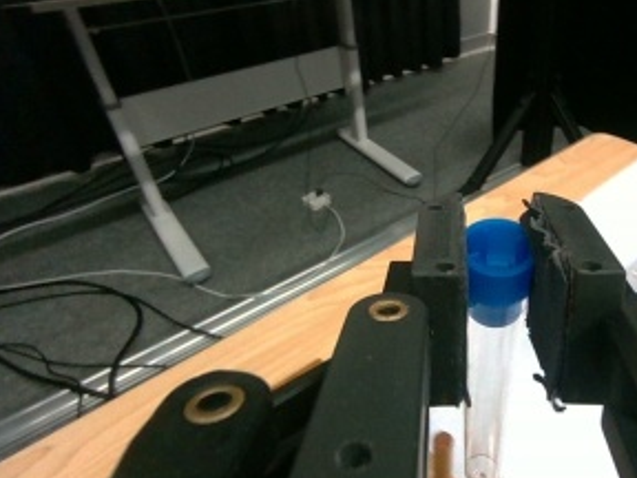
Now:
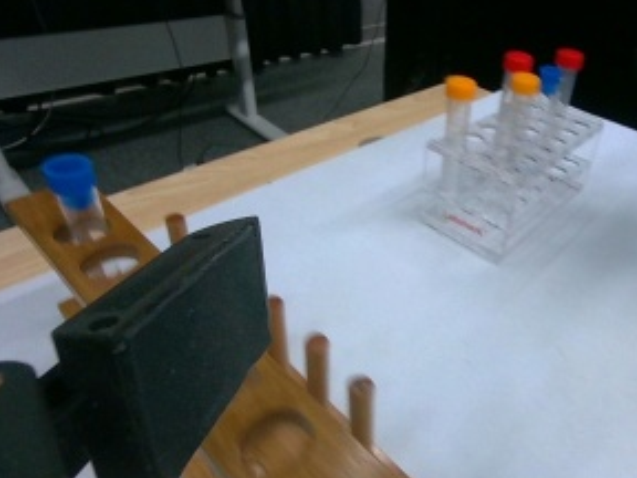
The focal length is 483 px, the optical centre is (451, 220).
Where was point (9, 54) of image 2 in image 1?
[164, 102]
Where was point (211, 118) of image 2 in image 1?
[324, 142]
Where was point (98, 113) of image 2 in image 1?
[228, 143]
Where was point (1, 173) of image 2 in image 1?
[156, 206]
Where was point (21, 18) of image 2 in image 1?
[169, 65]
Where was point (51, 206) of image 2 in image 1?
hidden
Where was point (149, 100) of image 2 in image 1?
[270, 128]
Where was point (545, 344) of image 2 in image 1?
out of view
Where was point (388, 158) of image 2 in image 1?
hidden
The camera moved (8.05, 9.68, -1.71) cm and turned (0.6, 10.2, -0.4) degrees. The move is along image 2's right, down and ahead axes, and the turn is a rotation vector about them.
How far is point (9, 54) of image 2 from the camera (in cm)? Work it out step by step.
In image 1: (164, 102)
Lens distortion: small
With the camera's turn undone = (164, 102) rotated by (-0.6, -10.2, 0.4) degrees = (34, 89)
Parallax in y = 89 - 54 = 35 px
Pixels from centre = 89 - 220 = -131 px
Depth = (focal length · move down - pixels from centre · move ahead) / parallax = (483 · 9.68 - (-131) · (-1.71)) / 35 = (4675.44 - 224.01) / 35 = 4451.43 / 35 = 127.2 cm
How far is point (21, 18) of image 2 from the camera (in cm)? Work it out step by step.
In image 1: (169, 65)
Lens distortion: small
With the camera's turn undone = (169, 65) rotated by (-0.6, -10.2, 0.4) degrees = (41, 48)
Parallax in y = 48 - 18 = 30 px
Pixels from centre = 48 - 220 = -172 px
Depth = (focal length · move down - pixels from centre · move ahead) / parallax = (483 · 9.68 - (-172) · (-1.71)) / 30 = (4675.44 - 294.12) / 30 = 4381.32 / 30 = 146.0 cm
